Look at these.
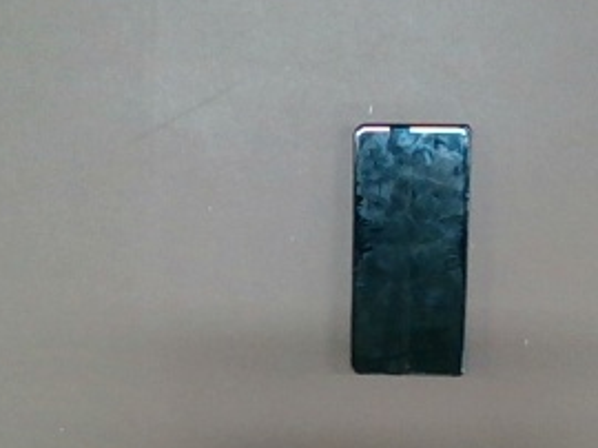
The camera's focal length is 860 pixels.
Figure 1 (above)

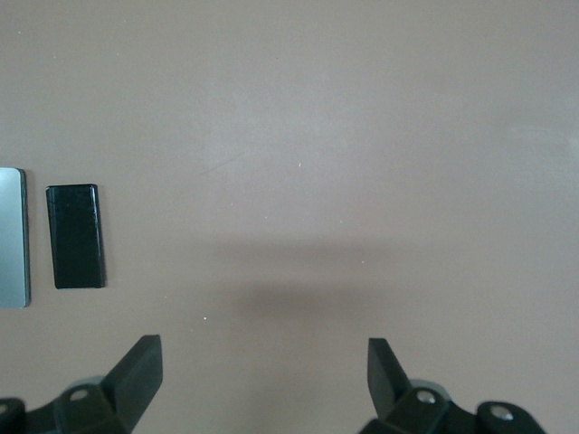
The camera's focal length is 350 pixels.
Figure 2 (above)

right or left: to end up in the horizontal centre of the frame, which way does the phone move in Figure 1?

left

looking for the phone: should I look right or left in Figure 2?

left

